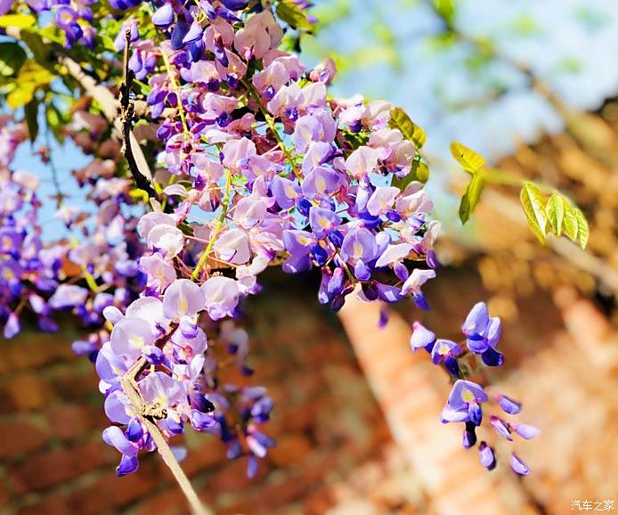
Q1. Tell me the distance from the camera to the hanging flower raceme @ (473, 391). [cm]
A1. 52.0 cm.

